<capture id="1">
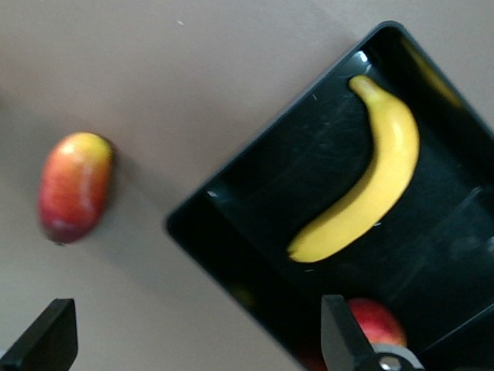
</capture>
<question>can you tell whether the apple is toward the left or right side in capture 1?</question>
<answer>Right</answer>
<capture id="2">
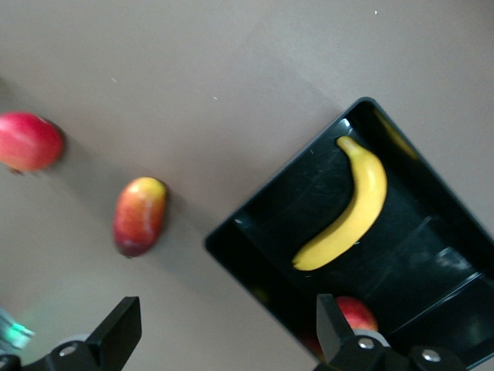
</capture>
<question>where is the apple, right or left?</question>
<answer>Right</answer>
